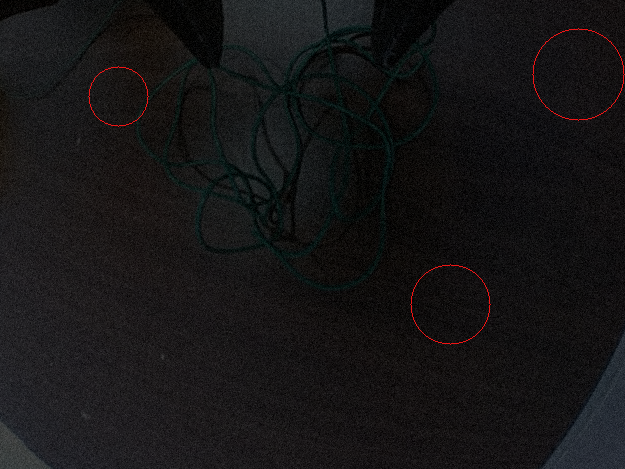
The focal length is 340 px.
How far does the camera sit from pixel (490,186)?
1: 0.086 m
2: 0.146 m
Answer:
2
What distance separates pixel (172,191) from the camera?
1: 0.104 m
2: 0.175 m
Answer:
2
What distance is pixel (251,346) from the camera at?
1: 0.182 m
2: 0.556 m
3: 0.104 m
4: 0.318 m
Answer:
1
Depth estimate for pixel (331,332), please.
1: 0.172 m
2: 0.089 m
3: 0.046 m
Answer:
1
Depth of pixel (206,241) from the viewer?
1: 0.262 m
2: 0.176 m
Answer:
2
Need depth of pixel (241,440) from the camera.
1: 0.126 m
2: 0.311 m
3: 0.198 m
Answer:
3
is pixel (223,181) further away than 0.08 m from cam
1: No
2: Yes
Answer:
2
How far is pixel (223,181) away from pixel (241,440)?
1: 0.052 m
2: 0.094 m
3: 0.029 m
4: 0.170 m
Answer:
4
